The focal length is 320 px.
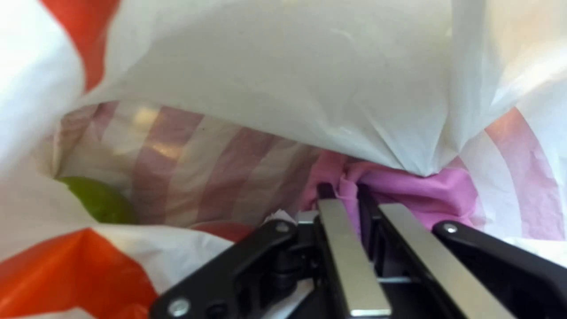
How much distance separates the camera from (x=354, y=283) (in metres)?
0.082

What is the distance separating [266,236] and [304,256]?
0.018 m

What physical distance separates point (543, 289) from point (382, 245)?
0.053 meters

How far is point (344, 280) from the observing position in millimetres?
83

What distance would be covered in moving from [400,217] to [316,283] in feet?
0.137

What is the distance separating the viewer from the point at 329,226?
11.4 centimetres

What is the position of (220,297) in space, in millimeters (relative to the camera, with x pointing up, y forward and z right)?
(-35, 82, -16)

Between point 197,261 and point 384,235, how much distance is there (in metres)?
0.078

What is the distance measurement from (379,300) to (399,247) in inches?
1.81

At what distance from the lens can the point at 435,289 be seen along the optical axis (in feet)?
0.284

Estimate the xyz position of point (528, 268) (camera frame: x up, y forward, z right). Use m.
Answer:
(-0.033, 0.099, 0.074)

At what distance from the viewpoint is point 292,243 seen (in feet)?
0.377

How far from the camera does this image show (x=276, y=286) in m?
0.118

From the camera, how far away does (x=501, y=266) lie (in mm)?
105

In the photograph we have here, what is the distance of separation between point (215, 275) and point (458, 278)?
66mm

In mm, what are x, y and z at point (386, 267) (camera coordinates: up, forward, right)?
(-43, 131, 41)

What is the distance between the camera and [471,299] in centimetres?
7.6

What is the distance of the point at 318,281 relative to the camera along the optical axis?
11.4 cm
